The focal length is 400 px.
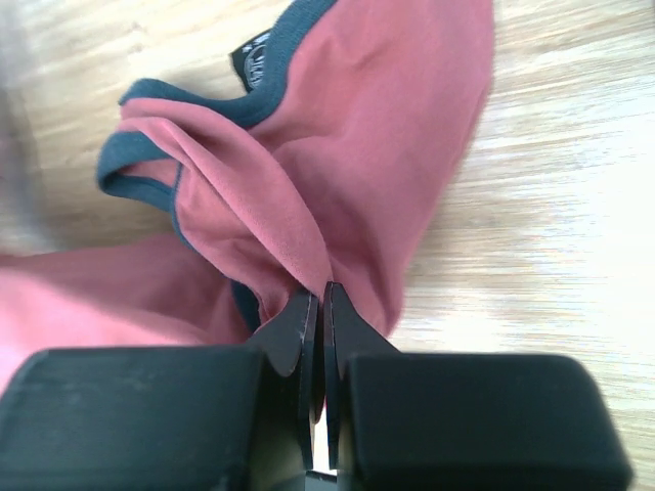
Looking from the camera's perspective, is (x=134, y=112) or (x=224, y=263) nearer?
(x=224, y=263)

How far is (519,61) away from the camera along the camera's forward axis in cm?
16.1

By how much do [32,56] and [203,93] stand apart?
15.5 cm

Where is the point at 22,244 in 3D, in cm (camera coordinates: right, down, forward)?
(-25.8, 0.0, 33.3)

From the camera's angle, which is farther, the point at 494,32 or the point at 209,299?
the point at 209,299

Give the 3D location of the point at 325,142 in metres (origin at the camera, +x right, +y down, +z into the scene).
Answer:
(-0.001, -0.043, 0.167)

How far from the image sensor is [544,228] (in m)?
0.17

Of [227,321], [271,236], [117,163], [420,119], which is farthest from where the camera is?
[117,163]

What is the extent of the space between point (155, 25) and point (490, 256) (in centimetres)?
22.6

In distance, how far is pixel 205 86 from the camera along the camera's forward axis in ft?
0.74

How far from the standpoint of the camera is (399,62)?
16.2cm

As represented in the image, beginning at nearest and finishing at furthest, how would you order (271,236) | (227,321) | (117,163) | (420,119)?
(271,236) < (420,119) < (227,321) < (117,163)

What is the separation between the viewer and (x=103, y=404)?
32mm

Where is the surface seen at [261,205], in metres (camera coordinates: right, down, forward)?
(-0.024, -0.014, 0.140)

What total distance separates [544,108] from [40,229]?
0.36 metres

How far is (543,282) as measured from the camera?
0.17 metres

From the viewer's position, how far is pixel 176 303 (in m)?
0.18

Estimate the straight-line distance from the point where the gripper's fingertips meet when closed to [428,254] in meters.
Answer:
0.07

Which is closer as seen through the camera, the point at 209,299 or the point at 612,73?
the point at 612,73

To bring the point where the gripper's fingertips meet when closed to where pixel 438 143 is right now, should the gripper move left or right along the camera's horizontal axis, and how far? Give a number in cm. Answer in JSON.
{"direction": "right", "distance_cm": 4.7}

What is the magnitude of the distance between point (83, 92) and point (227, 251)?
0.20 meters

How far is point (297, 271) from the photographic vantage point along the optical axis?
12.9 centimetres

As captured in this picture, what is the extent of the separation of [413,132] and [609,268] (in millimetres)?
98

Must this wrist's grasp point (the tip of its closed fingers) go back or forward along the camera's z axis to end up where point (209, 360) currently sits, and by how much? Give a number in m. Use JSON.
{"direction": "back", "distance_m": 0.115}

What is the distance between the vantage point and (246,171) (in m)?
0.15

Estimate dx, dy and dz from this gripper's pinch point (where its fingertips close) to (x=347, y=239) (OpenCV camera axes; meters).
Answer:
(0.010, -0.020, 0.008)
